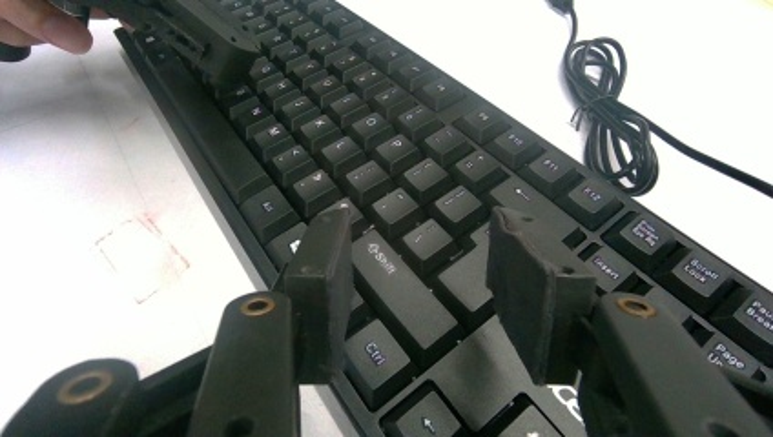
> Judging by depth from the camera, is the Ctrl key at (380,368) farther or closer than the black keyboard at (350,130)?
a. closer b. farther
a
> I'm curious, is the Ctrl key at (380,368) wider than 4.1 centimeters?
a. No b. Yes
a
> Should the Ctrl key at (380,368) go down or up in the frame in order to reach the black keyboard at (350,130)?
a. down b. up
b
